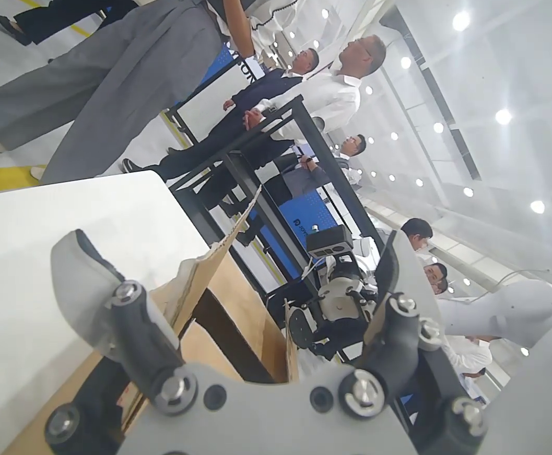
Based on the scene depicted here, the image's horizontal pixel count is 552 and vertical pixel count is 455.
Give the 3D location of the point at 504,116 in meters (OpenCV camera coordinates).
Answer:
(3.944, -1.914, 4.105)

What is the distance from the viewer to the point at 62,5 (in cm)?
118.1

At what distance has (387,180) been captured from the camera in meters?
6.411

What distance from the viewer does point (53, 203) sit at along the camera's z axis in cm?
34.2

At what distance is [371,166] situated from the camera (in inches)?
250.76

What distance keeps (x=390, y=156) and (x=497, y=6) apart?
3296 mm

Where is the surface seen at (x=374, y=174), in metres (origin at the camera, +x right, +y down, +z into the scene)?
(2.515, -1.371, 6.413)

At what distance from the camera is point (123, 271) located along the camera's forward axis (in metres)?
0.397

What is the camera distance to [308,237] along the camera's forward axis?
395 millimetres

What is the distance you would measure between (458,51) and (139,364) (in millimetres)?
6122

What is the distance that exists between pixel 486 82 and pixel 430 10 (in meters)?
1.596

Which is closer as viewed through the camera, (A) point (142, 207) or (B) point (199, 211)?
(A) point (142, 207)

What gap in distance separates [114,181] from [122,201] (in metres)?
0.050

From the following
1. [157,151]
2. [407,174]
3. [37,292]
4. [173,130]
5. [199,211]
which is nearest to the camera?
[37,292]

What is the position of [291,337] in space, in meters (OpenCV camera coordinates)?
(0.023, 0.169, 0.386)

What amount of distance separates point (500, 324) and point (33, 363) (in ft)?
2.725

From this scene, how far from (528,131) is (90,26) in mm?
6194

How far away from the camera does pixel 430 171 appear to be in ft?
20.375

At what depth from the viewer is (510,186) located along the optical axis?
15.013 ft

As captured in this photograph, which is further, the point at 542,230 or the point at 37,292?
the point at 542,230

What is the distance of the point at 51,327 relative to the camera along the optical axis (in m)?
0.263

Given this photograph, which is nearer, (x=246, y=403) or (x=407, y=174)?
(x=246, y=403)

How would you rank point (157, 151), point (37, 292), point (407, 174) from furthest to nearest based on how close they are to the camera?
point (407, 174) → point (157, 151) → point (37, 292)
